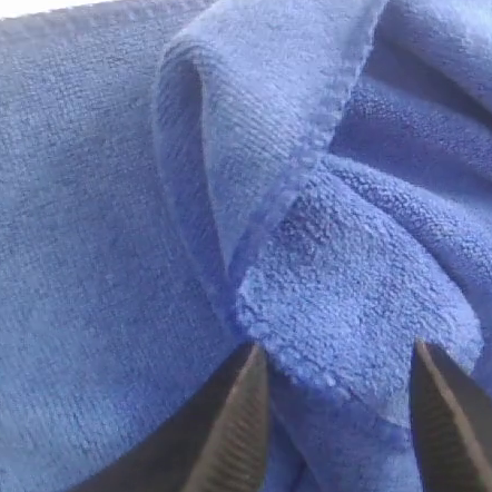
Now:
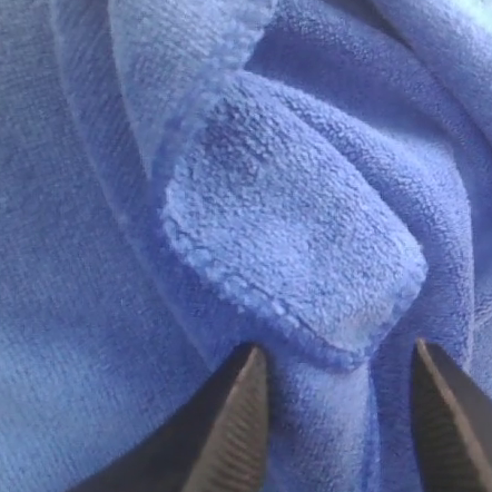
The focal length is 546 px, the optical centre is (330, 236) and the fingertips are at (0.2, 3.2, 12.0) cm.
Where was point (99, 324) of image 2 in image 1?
[190, 388]
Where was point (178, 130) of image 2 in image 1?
[262, 223]
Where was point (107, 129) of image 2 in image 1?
[199, 212]
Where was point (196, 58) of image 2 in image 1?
[278, 160]
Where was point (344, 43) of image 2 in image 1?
[404, 119]
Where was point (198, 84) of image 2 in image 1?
[280, 182]
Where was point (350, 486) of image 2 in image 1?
out of view
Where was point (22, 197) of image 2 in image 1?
[126, 273]
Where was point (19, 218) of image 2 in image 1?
[122, 293]
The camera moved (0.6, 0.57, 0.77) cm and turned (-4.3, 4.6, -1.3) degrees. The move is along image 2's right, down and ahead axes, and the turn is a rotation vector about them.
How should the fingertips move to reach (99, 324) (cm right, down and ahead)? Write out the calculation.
In image 1: (190, 388)
Lens distortion: small
Without the rotation = (190, 388) rotated by (4.3, -4.6, 1.3) degrees = (142, 344)
Disparity in x = 142 − 99 = 43 px
Pixels from centre = 142 − 330 = -188 px
Depth = (focal length × move right − pixels from centre × move ahead) / disparity = (546 × 0.6 − (-188) × 0.77) / 43 = (327.6 − (-144.76)) / 43 = 472.36 / 43 = 11.0 cm
Right of the camera = (x − centre x) × depth / focal length = (99 − 330) × 11.0 / 546 = -4.7 cm
Down from the camera = (y − centre y) × depth / focal length = (324 − 236) × 11.0 / 546 = 1.8 cm
Offset = (right, down, depth) − fingertips = (-4.7, 1.8, 11.0) − (0.2, 3.2, 12.0) = (-4.9, -1.4, -1.0) cm
Would the fingertips close on that exact spot? maybe
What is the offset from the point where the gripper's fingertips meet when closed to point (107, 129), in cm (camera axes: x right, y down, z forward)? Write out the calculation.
In image 1: (199, 212)
Lens distortion: small
Without the rotation = (199, 212) rotated by (4.3, -4.6, 1.3) degrees = (152, 166)
Disparity in x = 152 − 107 = 45 px
Pixels from centre = 152 − 330 = -178 px
Depth = (focal length × move right − pixels from centre × move ahead) / disparity = (546 × 0.6 − (-178) × 0.77) / 45 = (327.6 − (-137.06)) / 45 = 464.66 / 45 = 10.3 cm
Right of the camera = (x − centre x) × depth / focal length = (107 − 330) × 10.3 / 546 = -4.2 cm
Down from the camera = (y − centre y) × depth / focal length = (129 − 236) × 10.3 / 546 = -2.0 cm
Offset = (right, down, depth) − fingertips = (-4.2, -2.0, 10.3) − (0.2, 3.2, 12.0) = (-4.4, -5.2, -1.7) cm
Would the fingertips close on that exact spot? no
